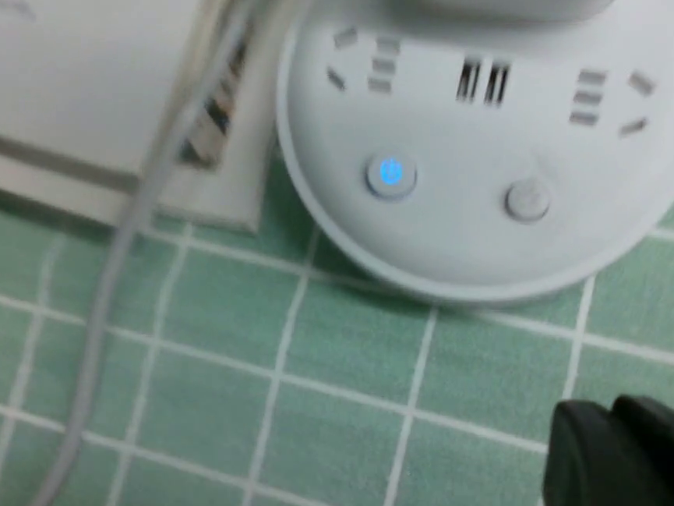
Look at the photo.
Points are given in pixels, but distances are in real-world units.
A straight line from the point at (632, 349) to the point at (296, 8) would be 168 millimetres long.
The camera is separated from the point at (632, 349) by 233 millimetres.
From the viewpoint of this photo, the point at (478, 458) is 234 millimetres away.
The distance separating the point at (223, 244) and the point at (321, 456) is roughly 84 millimetres.
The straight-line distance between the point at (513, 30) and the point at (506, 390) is 116 millimetres.
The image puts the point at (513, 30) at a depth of 221 millimetres.
